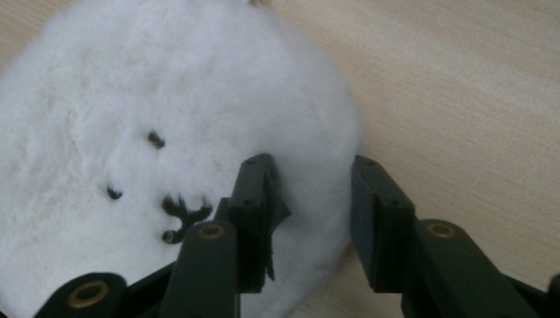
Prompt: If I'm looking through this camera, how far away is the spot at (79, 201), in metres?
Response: 0.153 m

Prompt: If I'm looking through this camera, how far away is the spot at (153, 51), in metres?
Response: 0.134 m

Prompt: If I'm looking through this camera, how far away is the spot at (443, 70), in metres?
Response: 0.118 m

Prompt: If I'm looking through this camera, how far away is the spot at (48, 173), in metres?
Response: 0.154 m

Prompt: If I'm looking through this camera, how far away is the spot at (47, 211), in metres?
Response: 0.158 m

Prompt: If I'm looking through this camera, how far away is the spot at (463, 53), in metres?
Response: 0.116 m

